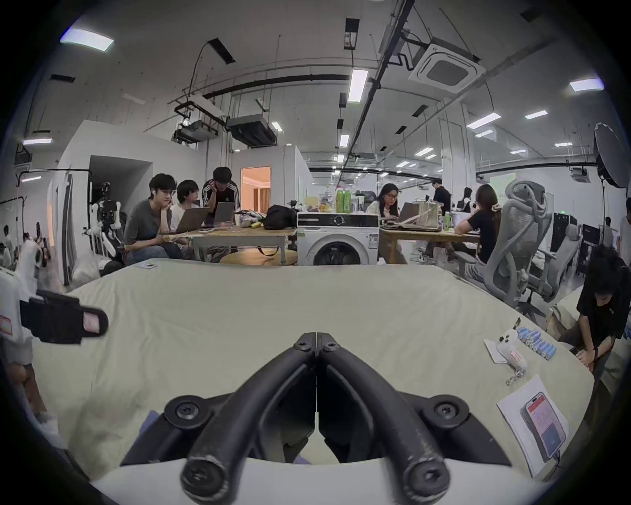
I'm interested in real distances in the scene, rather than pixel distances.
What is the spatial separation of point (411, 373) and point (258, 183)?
22.168 ft

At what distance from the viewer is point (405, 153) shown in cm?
692.6

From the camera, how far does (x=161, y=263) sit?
0.928m

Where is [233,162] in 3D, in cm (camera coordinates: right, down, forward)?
(-283.5, -312.0, 559.5)

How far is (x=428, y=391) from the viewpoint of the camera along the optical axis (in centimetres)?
23.1

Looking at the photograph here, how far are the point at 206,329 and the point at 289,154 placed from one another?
636.1 cm

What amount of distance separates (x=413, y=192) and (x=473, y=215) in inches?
261.41

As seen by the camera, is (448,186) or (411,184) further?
(411,184)

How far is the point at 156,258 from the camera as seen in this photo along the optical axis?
39.97 inches

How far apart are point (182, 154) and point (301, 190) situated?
436.5cm

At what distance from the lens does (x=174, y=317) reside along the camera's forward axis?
43.2cm

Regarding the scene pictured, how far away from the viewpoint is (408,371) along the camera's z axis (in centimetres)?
28.8

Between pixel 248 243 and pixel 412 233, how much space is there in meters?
1.133

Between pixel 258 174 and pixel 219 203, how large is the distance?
206.40 inches

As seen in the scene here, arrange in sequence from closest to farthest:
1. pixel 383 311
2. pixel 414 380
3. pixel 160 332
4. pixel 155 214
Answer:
pixel 414 380 → pixel 160 332 → pixel 383 311 → pixel 155 214

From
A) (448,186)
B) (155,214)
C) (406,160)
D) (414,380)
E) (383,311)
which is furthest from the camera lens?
(406,160)

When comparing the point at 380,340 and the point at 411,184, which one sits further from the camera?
the point at 411,184

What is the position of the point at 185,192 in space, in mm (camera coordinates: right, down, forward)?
(-1279, -592, 1487)

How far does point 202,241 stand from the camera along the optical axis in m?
1.273

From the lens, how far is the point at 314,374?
3.11 inches

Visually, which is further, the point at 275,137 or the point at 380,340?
the point at 275,137

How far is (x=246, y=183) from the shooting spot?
6056mm

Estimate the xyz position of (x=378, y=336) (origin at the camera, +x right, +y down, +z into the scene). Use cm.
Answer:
(15.3, 20.3, 40.7)
